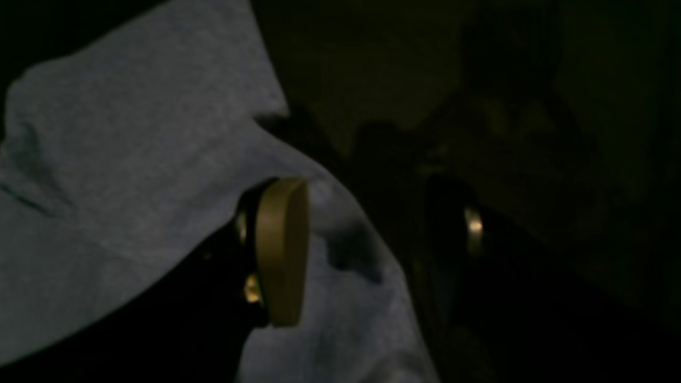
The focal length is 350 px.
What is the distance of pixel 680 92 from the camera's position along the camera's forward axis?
0.145 metres

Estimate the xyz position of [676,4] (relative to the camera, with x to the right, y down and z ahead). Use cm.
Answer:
(14.7, -8.2, 14.6)

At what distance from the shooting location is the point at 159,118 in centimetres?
19.3

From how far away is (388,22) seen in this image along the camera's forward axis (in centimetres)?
16.9

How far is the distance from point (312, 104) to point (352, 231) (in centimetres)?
6.5

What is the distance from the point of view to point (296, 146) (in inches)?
6.98

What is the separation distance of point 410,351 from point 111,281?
0.166 m

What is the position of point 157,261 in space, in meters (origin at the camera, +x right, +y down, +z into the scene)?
(-0.098, 0.038, 0.194)

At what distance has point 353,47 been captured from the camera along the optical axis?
0.171m

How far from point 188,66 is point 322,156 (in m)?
0.083

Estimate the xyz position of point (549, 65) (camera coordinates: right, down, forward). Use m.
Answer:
(0.095, -0.057, 0.156)

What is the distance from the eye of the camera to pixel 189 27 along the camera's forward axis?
0.182 metres

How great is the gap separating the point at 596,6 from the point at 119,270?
272 millimetres

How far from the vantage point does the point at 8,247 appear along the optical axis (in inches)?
8.43

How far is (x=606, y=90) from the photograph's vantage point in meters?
0.151

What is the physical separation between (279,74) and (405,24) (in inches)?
2.56

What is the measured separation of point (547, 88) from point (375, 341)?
0.469 feet

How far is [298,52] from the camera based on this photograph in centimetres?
17.6
